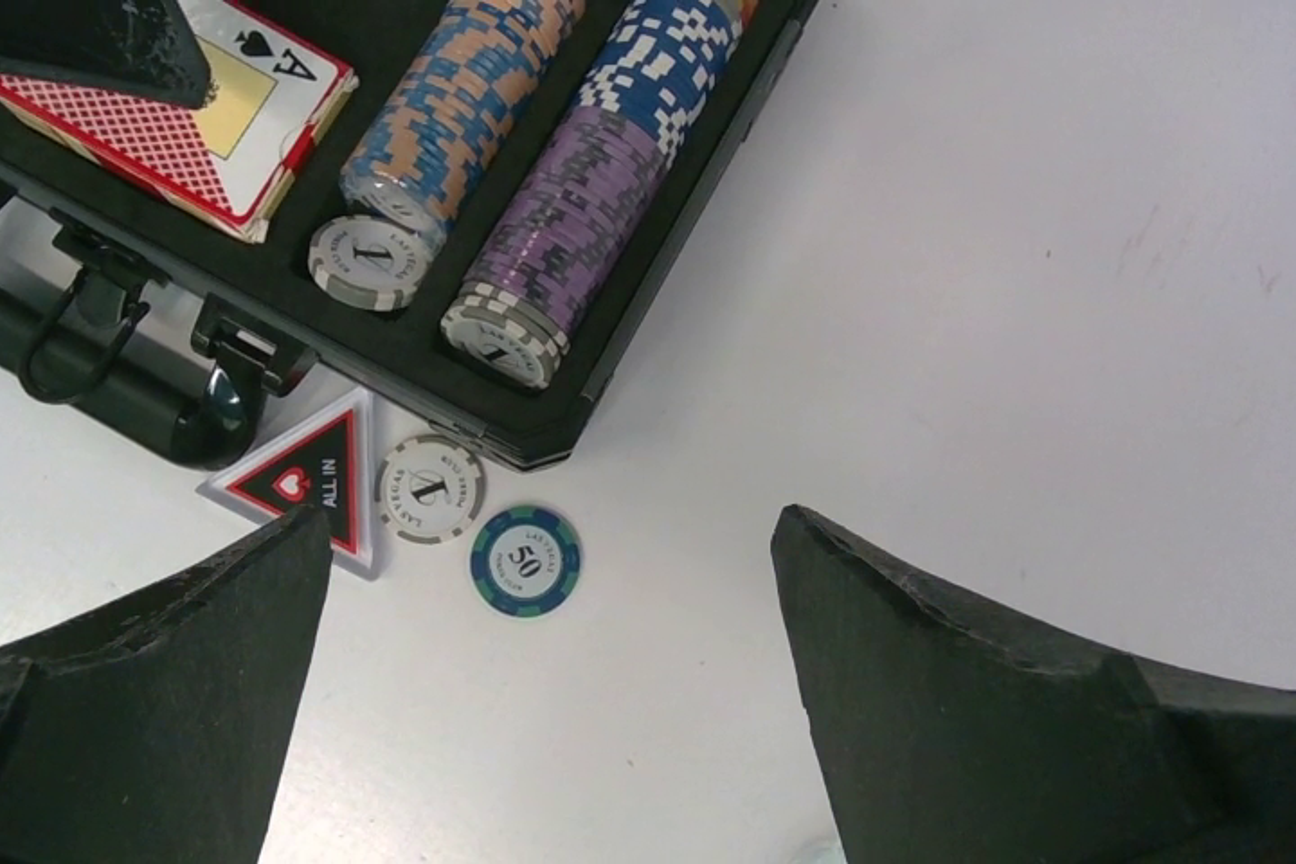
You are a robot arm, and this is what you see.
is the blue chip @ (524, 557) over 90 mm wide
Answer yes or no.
no
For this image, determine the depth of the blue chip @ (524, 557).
~286 mm
